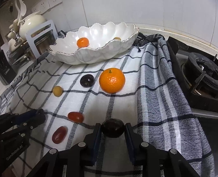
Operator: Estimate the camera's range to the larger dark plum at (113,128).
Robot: 0.100 metres
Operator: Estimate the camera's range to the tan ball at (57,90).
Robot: 0.187 metres
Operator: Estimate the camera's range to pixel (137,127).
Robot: 0.121 metres
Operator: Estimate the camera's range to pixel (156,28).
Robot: 0.319 metres
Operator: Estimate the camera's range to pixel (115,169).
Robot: 0.093 metres
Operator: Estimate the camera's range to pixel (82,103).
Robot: 0.171 metres
